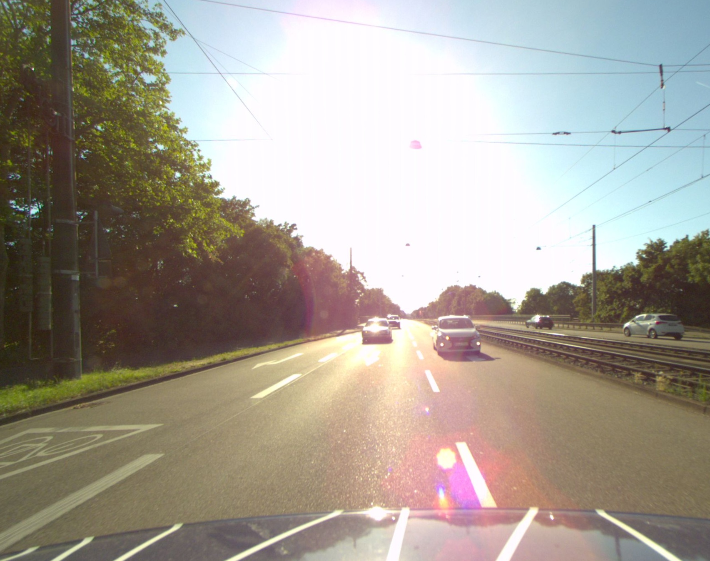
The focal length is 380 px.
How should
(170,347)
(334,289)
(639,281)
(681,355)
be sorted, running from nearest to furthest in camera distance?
(681,355)
(170,347)
(639,281)
(334,289)

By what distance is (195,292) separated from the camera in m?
22.6

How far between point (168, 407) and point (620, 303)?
42.7 meters

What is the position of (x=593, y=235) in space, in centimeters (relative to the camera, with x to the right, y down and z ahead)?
(2878, -546, 4285)

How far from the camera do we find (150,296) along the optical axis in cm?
2129

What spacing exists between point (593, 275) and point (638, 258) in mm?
7196

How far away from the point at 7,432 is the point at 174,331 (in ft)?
47.1

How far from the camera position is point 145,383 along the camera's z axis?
33.7ft

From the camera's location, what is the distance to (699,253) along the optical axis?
2977cm

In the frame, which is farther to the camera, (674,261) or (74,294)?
(674,261)

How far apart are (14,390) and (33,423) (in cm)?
379

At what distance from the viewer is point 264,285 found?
28.6 meters

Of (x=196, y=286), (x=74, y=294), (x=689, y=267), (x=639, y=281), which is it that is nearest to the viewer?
(x=74, y=294)

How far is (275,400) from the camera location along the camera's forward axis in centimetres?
789

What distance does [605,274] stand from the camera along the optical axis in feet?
148

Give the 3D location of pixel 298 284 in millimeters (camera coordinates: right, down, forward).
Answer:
(-4817, 482, 35219)

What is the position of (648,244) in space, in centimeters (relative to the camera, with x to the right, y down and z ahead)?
(2992, -376, 3547)

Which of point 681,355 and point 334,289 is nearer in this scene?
point 681,355

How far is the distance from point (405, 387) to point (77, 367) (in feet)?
26.0

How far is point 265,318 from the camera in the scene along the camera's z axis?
29.5 metres

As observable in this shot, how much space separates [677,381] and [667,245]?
3607 centimetres

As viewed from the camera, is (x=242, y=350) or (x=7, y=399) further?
(x=242, y=350)

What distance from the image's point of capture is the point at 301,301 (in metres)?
34.6
